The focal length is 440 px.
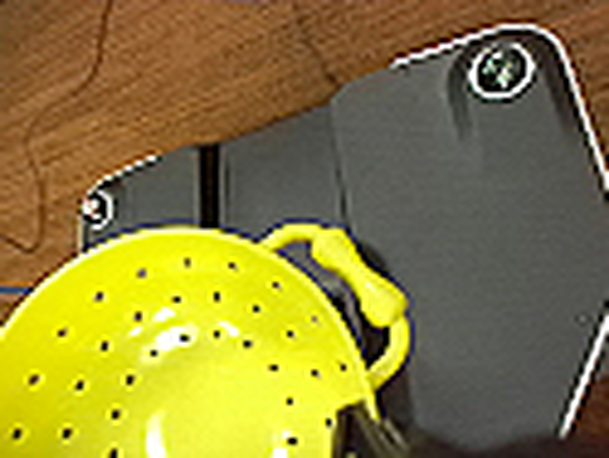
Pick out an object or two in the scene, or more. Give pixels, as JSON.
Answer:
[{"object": "yellow bowl", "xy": [168, 353]}]

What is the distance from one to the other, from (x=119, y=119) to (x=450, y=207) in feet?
2.637

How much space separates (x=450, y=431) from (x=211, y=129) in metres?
0.649

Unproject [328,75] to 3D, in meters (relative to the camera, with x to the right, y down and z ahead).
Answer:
(0.042, -0.264, 0.756)

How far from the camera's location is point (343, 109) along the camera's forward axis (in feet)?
1.597

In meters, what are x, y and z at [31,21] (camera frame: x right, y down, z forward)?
(-0.642, -0.489, 1.030)

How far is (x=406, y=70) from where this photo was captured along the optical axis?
461 millimetres

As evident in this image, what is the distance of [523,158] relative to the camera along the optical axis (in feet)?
1.291

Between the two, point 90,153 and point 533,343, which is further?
point 90,153

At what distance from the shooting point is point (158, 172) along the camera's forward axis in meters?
0.618

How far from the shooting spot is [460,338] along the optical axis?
0.385 metres

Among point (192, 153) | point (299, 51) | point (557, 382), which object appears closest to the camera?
point (557, 382)

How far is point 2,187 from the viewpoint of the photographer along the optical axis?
1064mm

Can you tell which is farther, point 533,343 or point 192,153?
point 192,153

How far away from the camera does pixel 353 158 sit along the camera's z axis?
468mm

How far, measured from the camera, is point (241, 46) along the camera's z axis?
0.857m

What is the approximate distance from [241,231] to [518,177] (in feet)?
1.085

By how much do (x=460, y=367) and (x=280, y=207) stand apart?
281 millimetres
